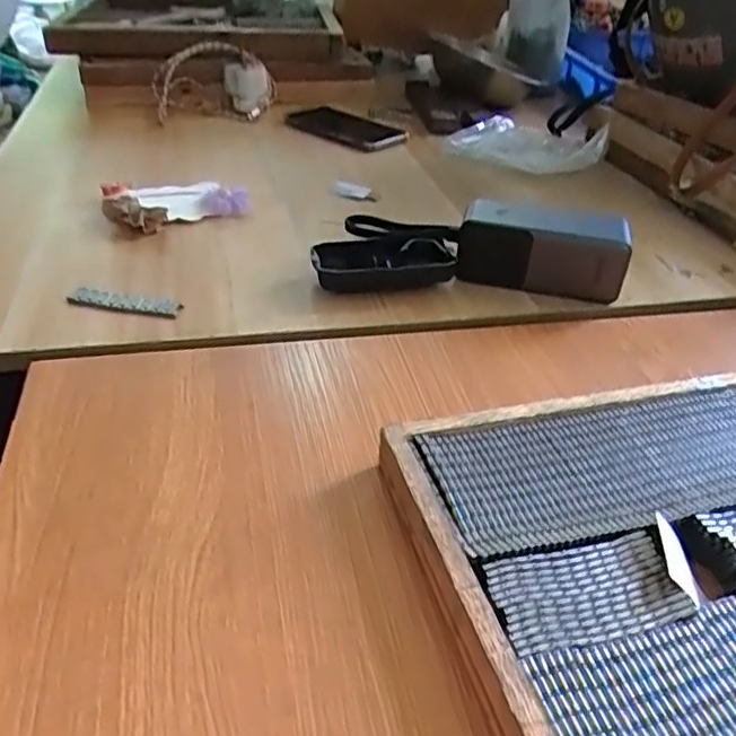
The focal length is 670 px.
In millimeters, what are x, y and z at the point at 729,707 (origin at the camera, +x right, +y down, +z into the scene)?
(137, 129, 255)

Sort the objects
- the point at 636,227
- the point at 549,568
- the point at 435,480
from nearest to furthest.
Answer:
the point at 549,568 < the point at 435,480 < the point at 636,227

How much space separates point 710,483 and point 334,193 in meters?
0.476

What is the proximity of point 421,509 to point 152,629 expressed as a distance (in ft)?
0.425

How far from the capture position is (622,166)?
78.4 cm

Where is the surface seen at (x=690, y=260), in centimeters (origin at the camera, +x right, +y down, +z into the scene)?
(29.1, -9.7, 60.8)

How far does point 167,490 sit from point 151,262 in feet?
0.858

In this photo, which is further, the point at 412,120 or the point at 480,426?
the point at 412,120

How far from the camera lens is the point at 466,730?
266 millimetres

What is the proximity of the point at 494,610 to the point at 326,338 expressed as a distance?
0.800 ft

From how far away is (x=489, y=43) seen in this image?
1.061 metres

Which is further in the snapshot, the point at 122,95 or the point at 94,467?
the point at 122,95

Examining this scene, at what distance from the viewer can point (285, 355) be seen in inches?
18.19

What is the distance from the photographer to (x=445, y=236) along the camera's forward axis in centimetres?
55.3

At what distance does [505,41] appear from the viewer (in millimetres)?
1084

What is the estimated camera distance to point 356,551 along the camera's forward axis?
332 mm

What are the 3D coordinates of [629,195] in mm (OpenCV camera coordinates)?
(289, -190, 744)

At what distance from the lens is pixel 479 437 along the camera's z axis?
1.201 feet

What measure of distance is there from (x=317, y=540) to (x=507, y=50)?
99.4 cm

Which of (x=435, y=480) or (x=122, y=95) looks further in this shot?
(x=122, y=95)

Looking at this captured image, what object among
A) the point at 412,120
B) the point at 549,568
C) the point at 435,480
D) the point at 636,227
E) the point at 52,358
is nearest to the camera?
the point at 549,568

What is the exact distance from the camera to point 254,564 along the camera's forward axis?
32.1 centimetres

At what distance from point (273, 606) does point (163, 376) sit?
0.189 meters
